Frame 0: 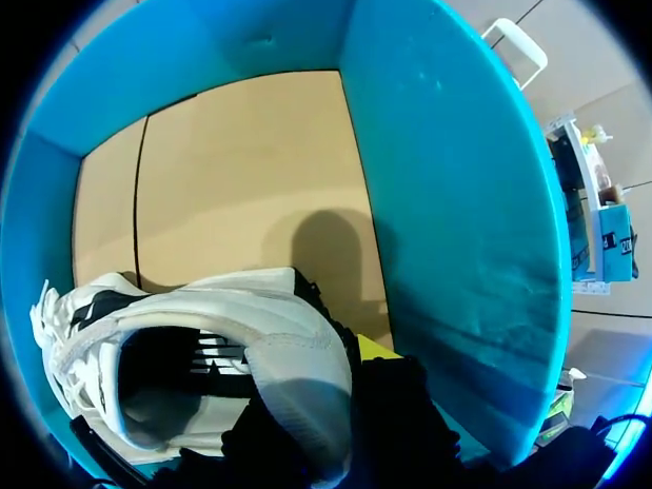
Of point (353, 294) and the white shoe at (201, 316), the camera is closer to the white shoe at (201, 316).
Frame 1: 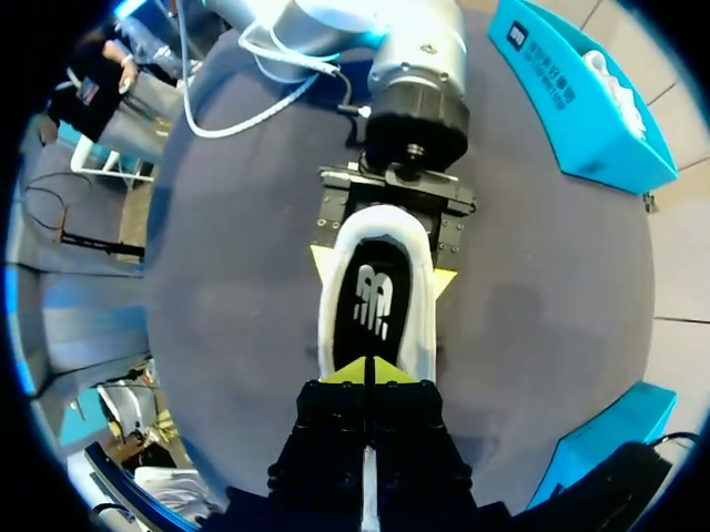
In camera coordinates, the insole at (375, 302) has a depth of 19 centimeters.
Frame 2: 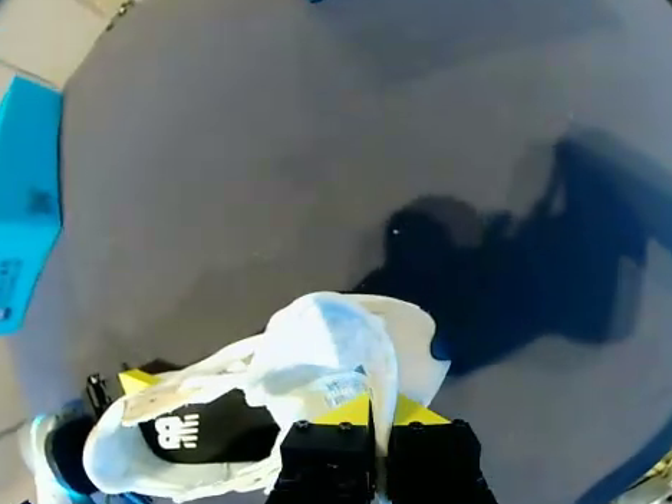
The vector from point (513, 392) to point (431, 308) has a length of 10 centimeters.
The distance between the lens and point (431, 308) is 20 centimeters.
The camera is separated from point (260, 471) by 17 centimeters.
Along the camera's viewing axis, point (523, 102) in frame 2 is 19 centimeters out.
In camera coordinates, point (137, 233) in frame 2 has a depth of 25 centimeters.
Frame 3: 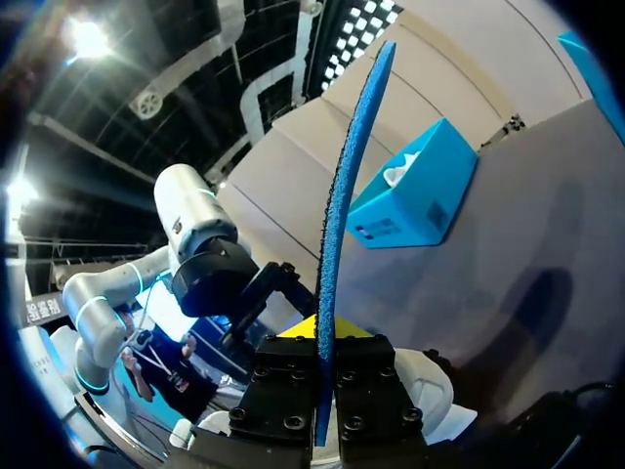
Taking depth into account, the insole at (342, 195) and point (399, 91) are 249 centimeters apart.
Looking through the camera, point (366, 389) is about 6 centimeters away.
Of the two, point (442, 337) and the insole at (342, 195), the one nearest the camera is the insole at (342, 195).
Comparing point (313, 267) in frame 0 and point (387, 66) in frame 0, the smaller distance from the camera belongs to point (387, 66) in frame 0.
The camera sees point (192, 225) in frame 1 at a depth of 24 centimeters.
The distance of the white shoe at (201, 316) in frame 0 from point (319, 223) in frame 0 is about 11 centimeters.
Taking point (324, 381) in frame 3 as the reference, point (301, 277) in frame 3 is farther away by 188 centimeters.
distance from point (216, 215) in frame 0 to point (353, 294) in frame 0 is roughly 12 centimeters
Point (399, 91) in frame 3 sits 175 centimeters from the camera.
